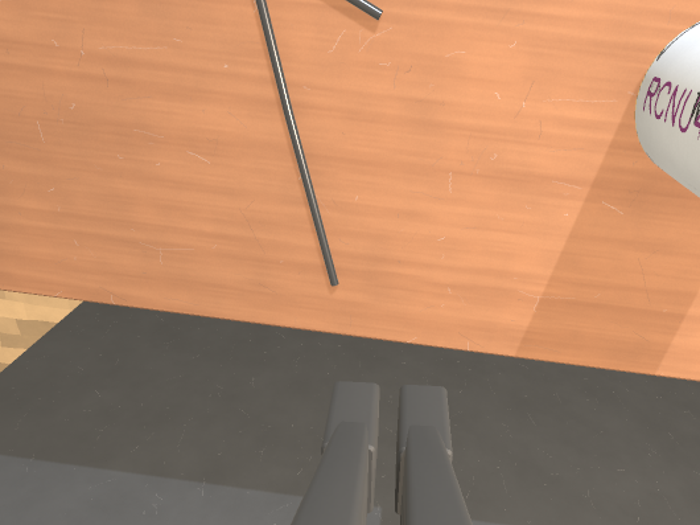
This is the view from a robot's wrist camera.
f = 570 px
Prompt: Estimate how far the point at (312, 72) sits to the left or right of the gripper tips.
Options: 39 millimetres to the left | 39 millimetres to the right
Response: 39 millimetres to the left

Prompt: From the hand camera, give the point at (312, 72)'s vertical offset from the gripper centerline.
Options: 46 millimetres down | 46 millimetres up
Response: 46 millimetres up

